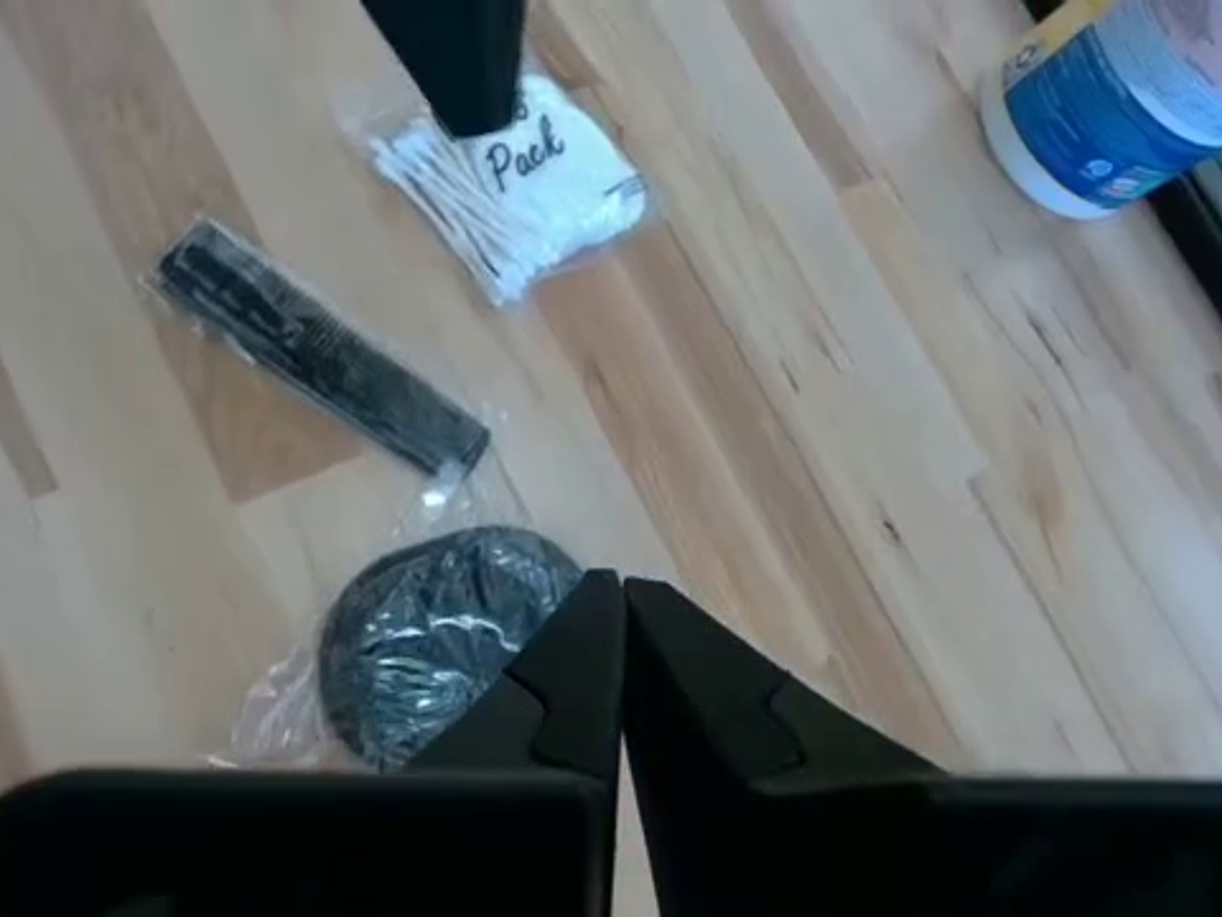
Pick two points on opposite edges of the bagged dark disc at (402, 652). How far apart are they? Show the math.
True size ≈ 8.7 cm
Opposite edges: (334, 726), (516, 530)
Size in pixels = √((516 - 334)² + (726 - 530)²) = 267 px
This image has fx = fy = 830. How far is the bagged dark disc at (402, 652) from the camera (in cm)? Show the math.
Depth = focal length × true size / size in pixels = 830 × 8.7 / 267 = 27.0 cm
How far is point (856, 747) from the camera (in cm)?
6.1
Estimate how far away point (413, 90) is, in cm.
33.2
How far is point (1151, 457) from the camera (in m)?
0.425
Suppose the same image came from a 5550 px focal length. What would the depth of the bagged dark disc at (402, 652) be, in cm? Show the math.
Depth = focal length × true size / size in pixels = 5550 × 8.7 / 267 = 180.8 cm
